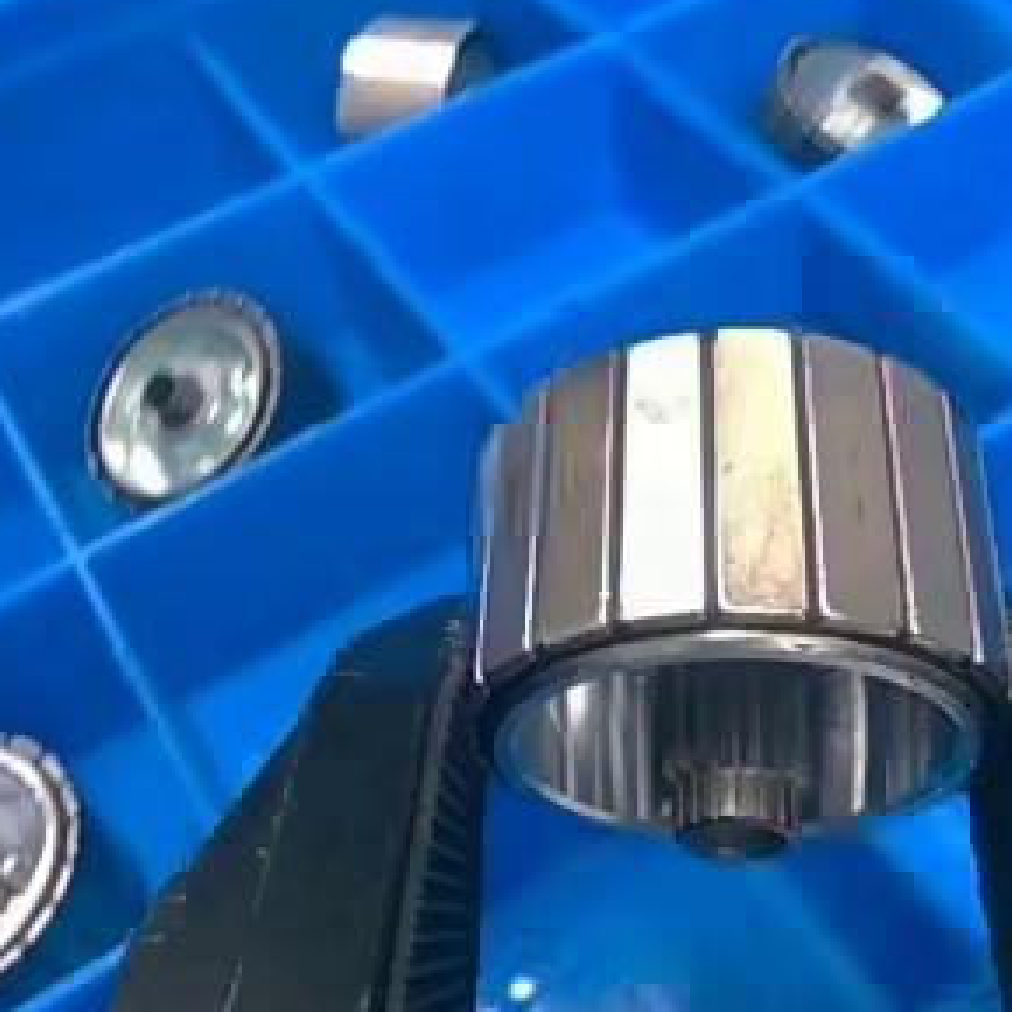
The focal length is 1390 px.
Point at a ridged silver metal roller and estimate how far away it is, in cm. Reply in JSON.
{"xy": [744, 653], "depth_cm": 7.7}
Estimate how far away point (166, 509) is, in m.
0.17
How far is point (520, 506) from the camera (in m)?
0.09
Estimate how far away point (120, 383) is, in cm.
19.9
